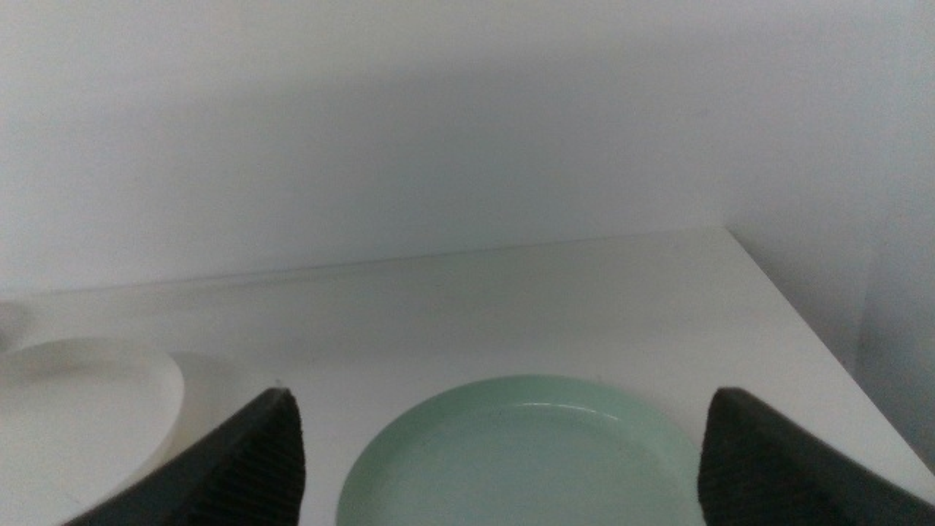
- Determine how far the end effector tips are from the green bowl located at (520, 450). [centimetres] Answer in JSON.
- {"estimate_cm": 27.3}
